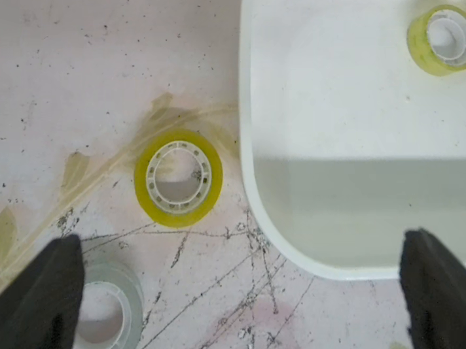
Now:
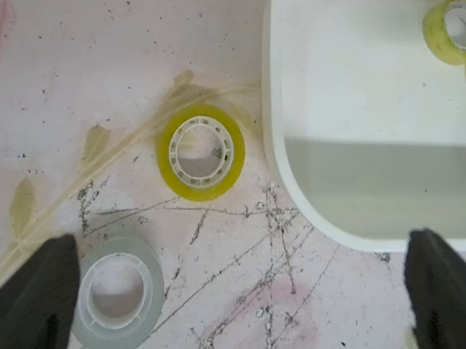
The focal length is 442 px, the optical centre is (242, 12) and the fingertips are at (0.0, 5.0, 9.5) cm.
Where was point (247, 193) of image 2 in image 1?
[228, 215]
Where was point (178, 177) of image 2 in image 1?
[156, 203]
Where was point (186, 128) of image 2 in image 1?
[164, 152]
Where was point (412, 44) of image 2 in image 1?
[395, 56]
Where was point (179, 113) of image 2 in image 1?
[157, 138]
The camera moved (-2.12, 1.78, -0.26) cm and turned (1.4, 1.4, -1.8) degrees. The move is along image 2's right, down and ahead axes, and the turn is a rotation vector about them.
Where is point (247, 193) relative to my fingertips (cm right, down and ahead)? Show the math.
Same point in image 1: (228, 215)
Lens distortion: small
Corrected for the turn = (228, 215) rotated by (-1.4, -1.4, 1.8) degrees = (210, 228)
Disparity in x = 210 − 247 = -37 px
Pixels from centre = 210 − 242 = -32 px
Depth = (focal length × move right − pixels from centre × move ahead) ÷ disparity = (442 × (-2.12) − (-32) × (-0.26)) ÷ (-37) = (-937.04 − 8.32) ÷ (-37) = -945.36 ÷ (-37) = 25.6 cm
Right of the camera ≈ 0.3 cm
Down from the camera ≈ 9.8 cm
From the fingertips = (right, down, depth) − fingertips = (0.3, 9.8, 25.6) − (0.0, 5.0, 9.5) = (0.3, 4.8, 16.1) cm
Would closing now pinch that exact spot? no
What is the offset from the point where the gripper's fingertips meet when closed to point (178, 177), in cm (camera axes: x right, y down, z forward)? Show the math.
Same point in image 1: (156, 203)
Lens distortion: small
Corrected for the turn = (156, 203) rotated by (-1.4, -1.4, 1.8) degrees = (137, 214)
Disparity in x = 137 − 178 = -41 px
Pixels from centre = 137 − 242 = -105 px
Depth = (focal length × move right − pixels from centre × move ahead) ÷ disparity = (442 × (-2.12) − (-105) × (-0.26)) ÷ (-41) = (-937.04 − 27.3) ÷ (-41) = -964.34 ÷ (-41) = 23.5 cm
Right of the camera ≈ -3.4 cm
Down from the camera ≈ 8.3 cm
From the fingertips = (right, down, depth) − fingertips = (-3.4, 8.3, 23.5) − (0.0, 5.0, 9.5) = (-3.4, 3.3, 14.0) cm
Would closing now pinch that exact spot? no
